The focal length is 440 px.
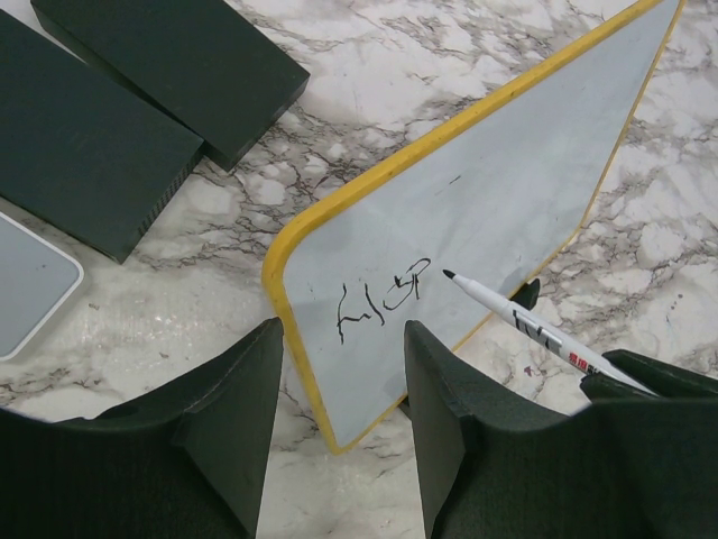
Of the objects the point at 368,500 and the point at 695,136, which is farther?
the point at 695,136

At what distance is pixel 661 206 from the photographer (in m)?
0.490

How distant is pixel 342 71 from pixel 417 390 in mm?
340

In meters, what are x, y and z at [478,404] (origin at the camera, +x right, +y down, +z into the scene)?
(0.021, 0.023, 0.078)

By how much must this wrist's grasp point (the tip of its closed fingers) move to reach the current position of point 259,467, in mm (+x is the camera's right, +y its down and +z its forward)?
(-20, 32, -34)

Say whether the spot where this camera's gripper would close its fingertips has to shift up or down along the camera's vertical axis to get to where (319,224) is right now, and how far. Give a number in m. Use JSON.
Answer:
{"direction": "up", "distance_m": 0.035}

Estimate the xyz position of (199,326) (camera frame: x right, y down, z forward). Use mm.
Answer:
(-111, 35, 298)

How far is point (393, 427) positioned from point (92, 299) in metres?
0.226

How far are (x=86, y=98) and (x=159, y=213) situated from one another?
84 millimetres

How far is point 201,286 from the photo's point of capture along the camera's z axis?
0.304 meters

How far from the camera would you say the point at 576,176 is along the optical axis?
30.5 centimetres

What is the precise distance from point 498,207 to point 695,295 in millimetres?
384

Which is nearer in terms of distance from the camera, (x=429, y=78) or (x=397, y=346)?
(x=397, y=346)

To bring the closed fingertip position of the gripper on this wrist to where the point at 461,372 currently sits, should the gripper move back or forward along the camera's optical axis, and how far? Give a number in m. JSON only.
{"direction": "back", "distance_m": 0.052}

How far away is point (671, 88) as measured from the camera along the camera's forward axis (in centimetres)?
54.2

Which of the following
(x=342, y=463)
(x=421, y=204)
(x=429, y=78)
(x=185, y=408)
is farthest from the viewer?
(x=429, y=78)

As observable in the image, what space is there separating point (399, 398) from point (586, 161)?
0.210m

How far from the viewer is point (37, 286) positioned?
251 millimetres

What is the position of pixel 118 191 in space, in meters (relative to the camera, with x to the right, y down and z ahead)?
(-0.155, -0.053, 0.276)

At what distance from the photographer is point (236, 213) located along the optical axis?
12.69 inches

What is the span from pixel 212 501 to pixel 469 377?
56 mm

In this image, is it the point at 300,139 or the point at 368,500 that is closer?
the point at 368,500

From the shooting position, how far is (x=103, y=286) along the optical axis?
283 millimetres

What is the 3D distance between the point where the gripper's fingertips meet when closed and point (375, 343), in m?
0.081

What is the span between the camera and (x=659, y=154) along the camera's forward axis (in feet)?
1.664

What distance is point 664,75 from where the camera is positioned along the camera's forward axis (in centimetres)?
54.2

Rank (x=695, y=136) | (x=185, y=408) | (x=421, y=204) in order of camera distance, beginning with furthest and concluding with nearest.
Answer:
(x=695, y=136), (x=421, y=204), (x=185, y=408)
